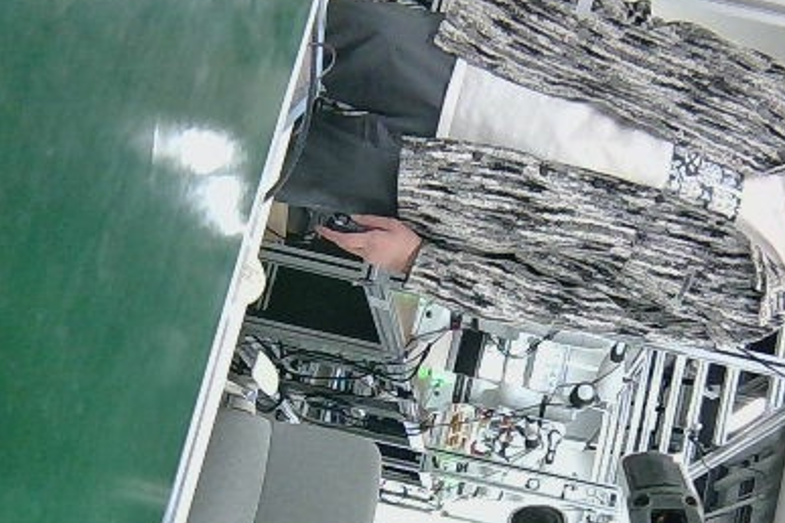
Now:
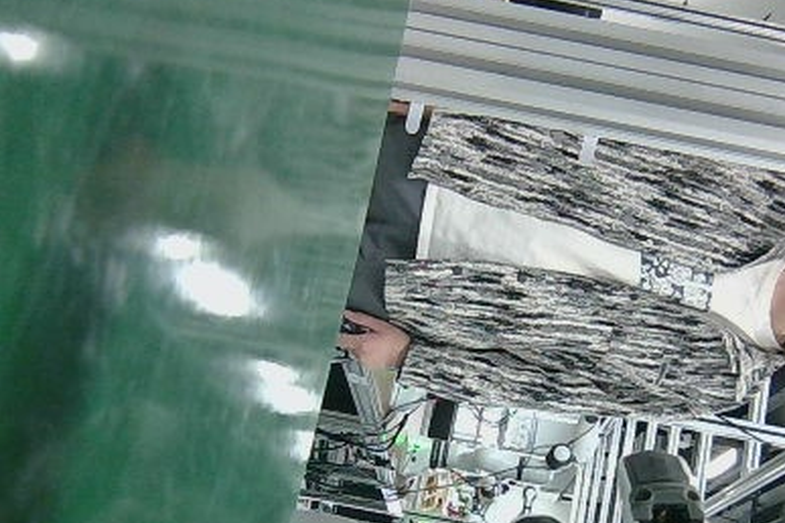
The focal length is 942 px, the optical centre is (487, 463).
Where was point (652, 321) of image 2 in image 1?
[676, 230]
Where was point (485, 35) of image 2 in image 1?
out of view
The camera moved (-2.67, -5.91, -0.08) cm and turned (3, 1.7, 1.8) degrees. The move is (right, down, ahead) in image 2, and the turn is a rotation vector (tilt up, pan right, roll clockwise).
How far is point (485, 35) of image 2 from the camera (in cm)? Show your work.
In image 1: out of view, so can't triangulate
Depth ≈ 53.5 cm
